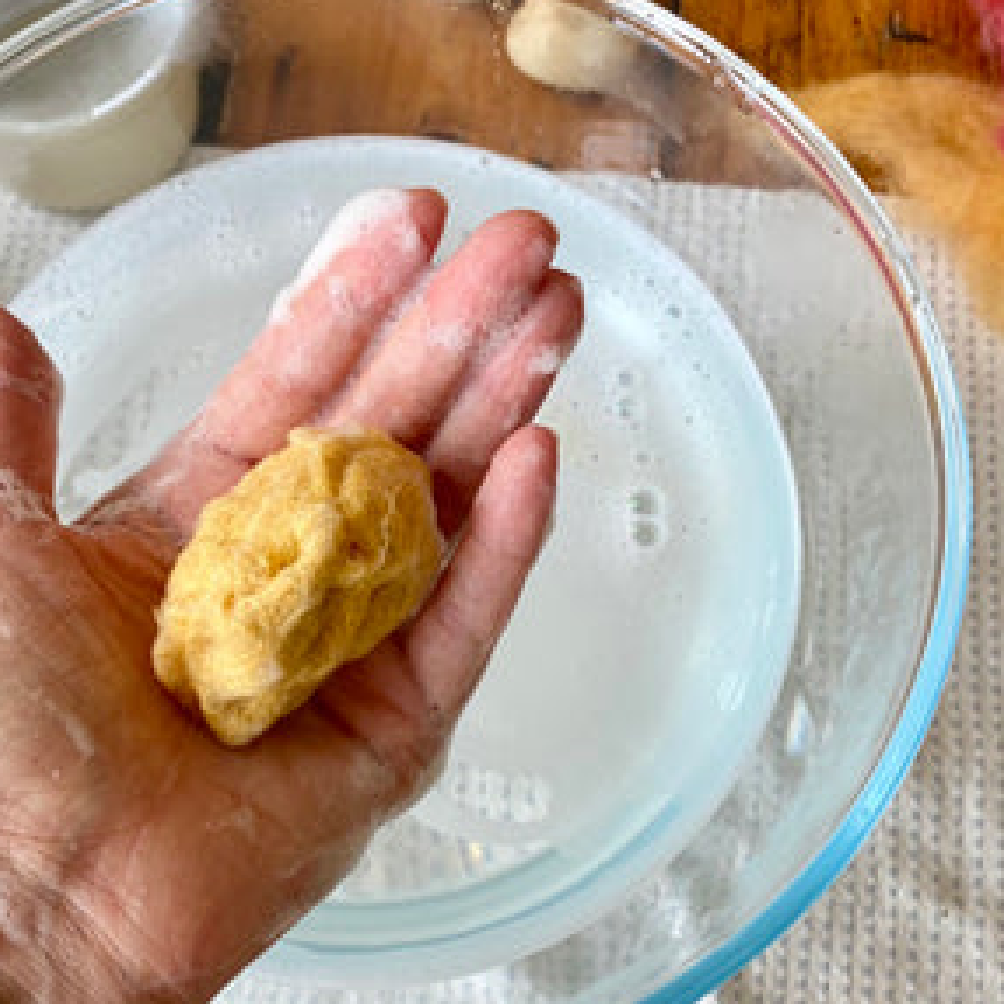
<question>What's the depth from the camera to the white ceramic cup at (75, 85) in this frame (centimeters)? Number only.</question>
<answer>56</answer>
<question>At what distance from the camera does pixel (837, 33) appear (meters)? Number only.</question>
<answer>0.61</answer>
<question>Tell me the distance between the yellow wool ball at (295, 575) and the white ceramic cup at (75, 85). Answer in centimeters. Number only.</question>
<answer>16</answer>
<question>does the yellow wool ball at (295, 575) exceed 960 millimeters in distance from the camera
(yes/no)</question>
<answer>no</answer>
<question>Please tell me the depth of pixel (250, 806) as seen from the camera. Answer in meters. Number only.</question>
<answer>0.48</answer>
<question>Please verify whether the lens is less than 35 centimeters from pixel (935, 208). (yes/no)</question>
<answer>no</answer>
